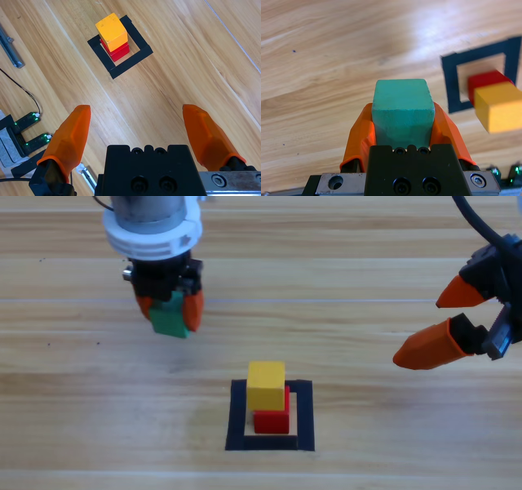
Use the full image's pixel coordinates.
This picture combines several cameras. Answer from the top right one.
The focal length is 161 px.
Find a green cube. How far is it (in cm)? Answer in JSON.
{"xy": [401, 106], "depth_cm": 10.6}
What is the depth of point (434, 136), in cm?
11.1
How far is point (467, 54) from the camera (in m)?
0.21
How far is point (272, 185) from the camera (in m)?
0.41
